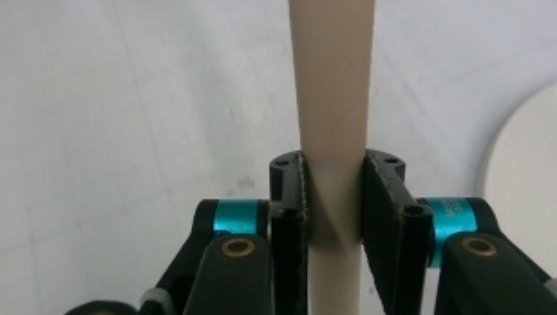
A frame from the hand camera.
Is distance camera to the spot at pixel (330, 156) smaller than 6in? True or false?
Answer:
true
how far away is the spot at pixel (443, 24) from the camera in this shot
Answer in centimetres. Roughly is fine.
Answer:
26cm
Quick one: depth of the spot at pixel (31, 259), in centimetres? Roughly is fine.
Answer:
20cm
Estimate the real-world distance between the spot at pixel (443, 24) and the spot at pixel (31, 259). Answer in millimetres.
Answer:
280mm
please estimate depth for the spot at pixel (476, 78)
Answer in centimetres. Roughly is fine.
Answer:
24cm
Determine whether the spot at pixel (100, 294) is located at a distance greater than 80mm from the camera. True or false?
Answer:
true
